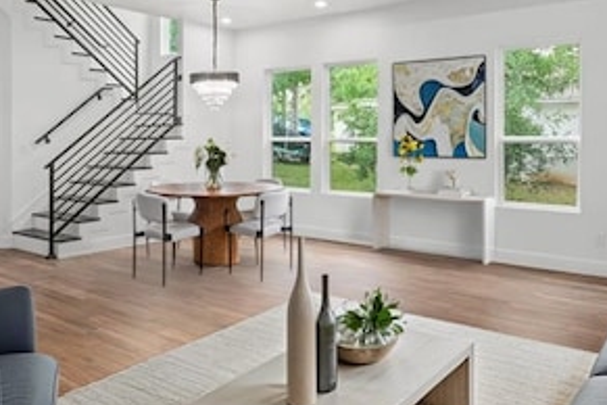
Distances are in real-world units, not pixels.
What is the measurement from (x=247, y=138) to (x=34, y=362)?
6128mm

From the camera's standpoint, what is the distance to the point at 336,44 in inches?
288

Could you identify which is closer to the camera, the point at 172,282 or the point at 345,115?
the point at 172,282

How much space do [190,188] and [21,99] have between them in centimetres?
247

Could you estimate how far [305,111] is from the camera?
792 cm

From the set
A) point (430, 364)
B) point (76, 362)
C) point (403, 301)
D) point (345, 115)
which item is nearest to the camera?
point (430, 364)

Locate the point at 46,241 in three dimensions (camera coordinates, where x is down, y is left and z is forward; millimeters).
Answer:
(375, 2759, 6781)

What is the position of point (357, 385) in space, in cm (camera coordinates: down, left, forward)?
(67, -21, 242)

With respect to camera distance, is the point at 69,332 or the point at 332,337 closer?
the point at 332,337

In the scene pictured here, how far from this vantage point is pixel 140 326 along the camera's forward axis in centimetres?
437

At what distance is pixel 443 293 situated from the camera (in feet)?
16.9

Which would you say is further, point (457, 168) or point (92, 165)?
point (92, 165)

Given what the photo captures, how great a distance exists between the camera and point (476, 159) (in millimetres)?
6314

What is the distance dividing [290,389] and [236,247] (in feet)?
13.4

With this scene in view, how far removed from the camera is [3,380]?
91.1 inches

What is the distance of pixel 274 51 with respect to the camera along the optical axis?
7952 mm

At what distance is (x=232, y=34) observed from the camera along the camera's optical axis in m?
8.34

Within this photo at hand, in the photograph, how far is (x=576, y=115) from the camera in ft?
18.7

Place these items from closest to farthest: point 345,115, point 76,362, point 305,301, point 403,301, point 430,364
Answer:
1. point 305,301
2. point 430,364
3. point 76,362
4. point 403,301
5. point 345,115

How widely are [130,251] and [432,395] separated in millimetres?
4648

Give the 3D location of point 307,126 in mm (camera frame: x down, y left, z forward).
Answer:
(-1023, -65, 7918)

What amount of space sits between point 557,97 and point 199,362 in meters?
4.18

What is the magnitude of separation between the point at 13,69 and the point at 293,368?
6196 mm
